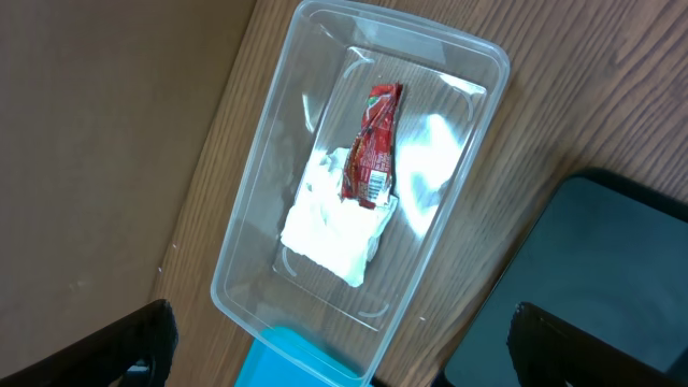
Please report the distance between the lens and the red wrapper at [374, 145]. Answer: 34.9 cm
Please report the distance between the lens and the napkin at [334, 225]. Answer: 38.6 cm
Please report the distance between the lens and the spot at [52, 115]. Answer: 30.3 cm
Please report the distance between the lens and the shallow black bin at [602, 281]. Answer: 31.4 cm
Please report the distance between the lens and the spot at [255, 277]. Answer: 42.6 cm
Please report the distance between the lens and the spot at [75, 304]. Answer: 42.8 cm
